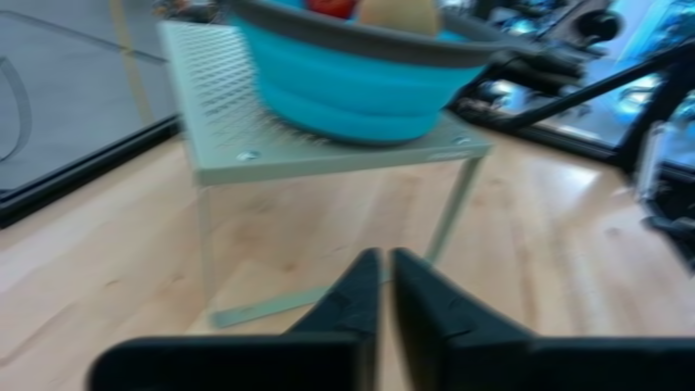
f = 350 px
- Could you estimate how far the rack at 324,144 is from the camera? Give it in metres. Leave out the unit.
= 0.238
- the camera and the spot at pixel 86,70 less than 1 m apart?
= No.
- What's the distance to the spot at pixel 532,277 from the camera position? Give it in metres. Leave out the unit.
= 0.395
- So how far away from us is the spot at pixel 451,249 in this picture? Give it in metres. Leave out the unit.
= 0.410
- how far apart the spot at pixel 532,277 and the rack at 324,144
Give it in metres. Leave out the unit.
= 0.301
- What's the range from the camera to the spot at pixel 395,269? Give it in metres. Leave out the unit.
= 0.092
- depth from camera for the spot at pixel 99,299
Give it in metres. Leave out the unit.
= 0.279
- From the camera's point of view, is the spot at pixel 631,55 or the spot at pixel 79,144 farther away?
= spot at pixel 631,55
